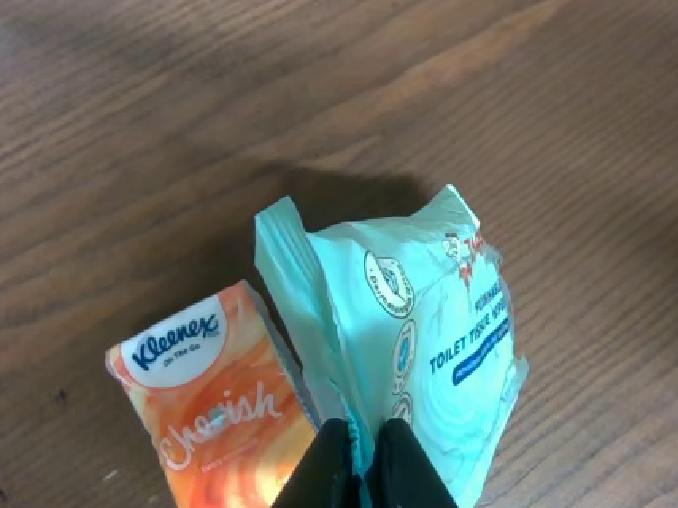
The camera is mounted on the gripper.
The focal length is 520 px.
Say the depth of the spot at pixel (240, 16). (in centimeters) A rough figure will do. I'd estimate 24 centimeters.
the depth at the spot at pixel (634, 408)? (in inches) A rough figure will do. Depth: 7 inches.
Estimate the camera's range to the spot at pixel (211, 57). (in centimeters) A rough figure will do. It's about 23 centimeters away.
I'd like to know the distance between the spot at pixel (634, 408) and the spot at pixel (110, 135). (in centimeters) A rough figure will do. They're about 24 centimeters apart.
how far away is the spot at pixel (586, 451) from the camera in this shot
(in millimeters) About 185 millimeters.
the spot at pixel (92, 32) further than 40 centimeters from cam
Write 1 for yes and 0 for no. 0
